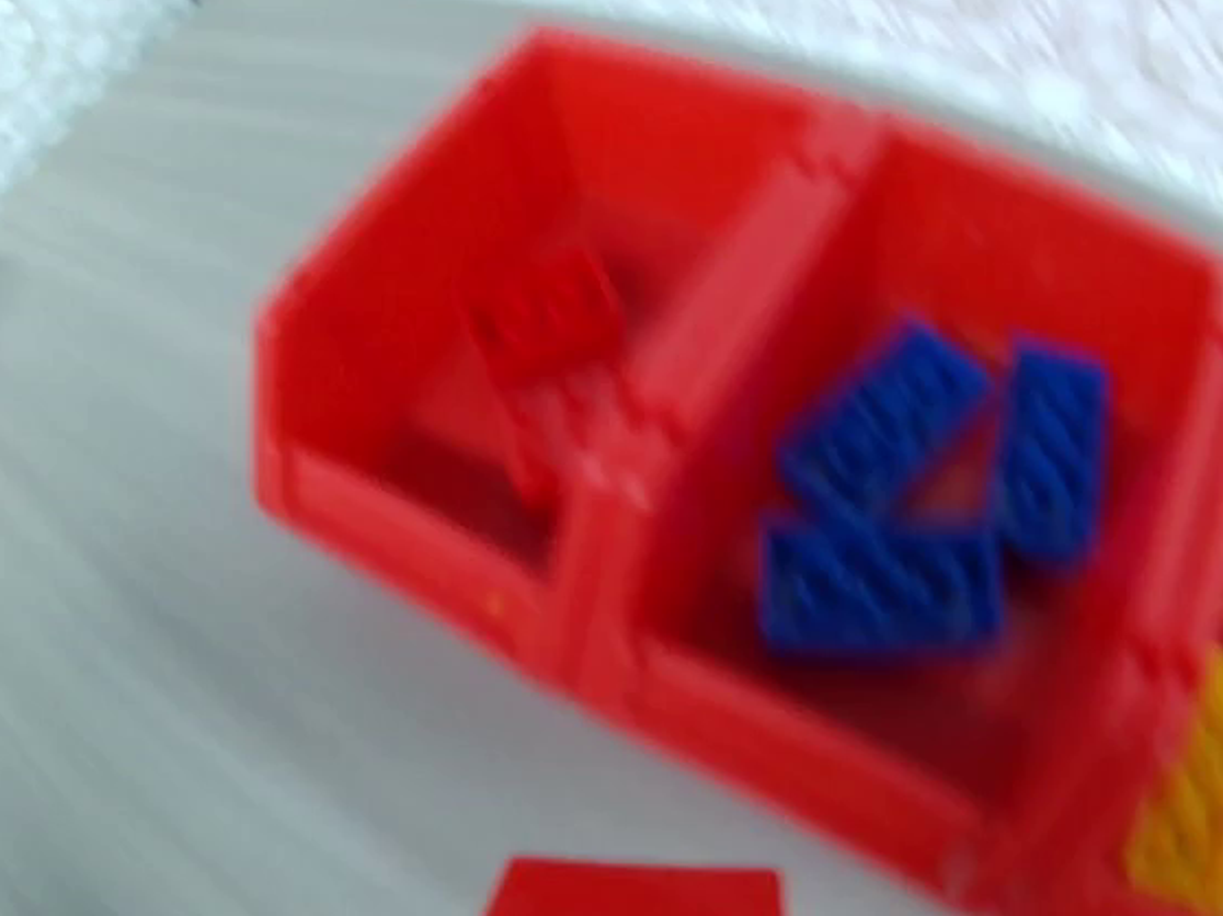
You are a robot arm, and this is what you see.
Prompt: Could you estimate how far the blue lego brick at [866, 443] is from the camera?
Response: Depth: 248 mm.

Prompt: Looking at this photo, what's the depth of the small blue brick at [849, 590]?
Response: I'd say 235 mm.

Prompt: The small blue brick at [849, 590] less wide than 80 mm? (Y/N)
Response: Y

